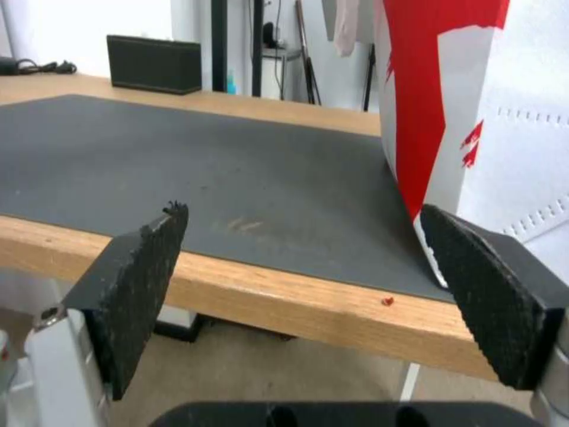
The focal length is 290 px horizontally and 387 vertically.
Which is nearer to the camera, would you say: pixel (140, 261) or pixel (367, 280)? -> Pixel (140, 261).
Depth estimate for pixel (368, 210), please. Use mm. No need to be exact. Write numbers in words. -> Three hundred nineteen millimetres.
Pixel (368, 210) and pixel (405, 143): distance? Use mm. No need to be exact. Write numbers in words. -> Eighty millimetres.
I wonder if pixel (405, 143) is further away from the camera than pixel (476, 388). Answer yes or no. -> No.
